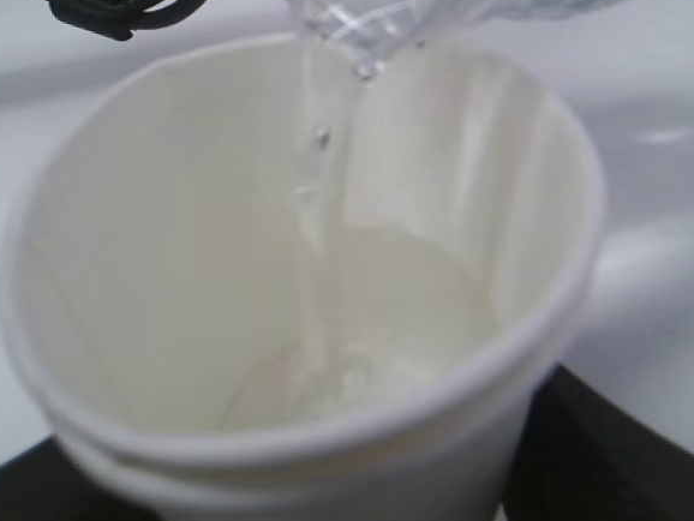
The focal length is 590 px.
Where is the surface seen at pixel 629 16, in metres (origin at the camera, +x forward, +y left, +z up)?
(0.352, -0.171, 0.148)

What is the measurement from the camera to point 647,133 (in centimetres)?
25.8

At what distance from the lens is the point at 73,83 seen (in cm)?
35.7

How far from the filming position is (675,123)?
0.855ft

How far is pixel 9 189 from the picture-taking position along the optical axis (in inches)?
11.03

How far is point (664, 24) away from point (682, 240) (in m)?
0.196

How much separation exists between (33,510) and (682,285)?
0.630 feet

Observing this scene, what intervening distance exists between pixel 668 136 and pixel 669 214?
5.6 centimetres

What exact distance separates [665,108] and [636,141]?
0.108 feet

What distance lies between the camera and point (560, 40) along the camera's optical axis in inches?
13.41

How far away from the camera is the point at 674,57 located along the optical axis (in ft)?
1.006

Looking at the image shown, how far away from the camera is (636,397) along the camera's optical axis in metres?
0.164

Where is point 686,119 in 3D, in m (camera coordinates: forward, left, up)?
(0.262, -0.151, 0.063)

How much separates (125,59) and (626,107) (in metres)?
0.297

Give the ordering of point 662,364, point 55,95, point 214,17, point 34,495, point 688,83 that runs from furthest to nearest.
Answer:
point 214,17, point 55,95, point 688,83, point 662,364, point 34,495

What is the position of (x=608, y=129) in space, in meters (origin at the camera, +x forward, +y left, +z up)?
(0.264, -0.118, 0.059)

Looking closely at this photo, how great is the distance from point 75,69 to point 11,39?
3.66 inches

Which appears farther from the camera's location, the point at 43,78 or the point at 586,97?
the point at 43,78

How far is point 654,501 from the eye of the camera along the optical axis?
6.3 centimetres

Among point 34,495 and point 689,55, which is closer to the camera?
point 34,495

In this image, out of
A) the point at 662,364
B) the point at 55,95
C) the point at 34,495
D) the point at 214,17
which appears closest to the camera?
the point at 34,495

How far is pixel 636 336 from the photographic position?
7.05 inches

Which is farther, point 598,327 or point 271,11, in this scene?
point 271,11
